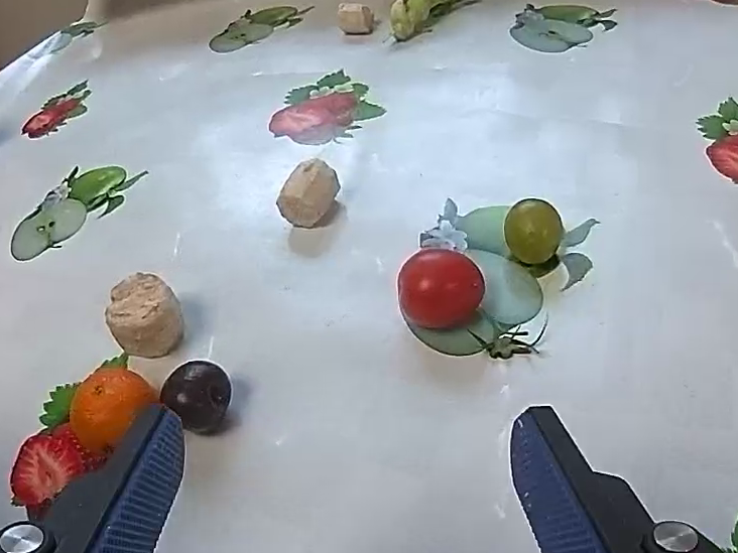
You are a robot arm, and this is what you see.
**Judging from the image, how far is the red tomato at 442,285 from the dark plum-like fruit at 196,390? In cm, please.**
Approx. 10.0 cm

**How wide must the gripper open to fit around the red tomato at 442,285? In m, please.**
Approx. 0.033 m

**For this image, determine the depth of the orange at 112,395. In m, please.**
Approx. 0.215 m

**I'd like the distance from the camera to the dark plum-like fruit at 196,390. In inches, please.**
Approx. 8.8 in

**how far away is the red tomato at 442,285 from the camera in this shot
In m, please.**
Approx. 0.232 m

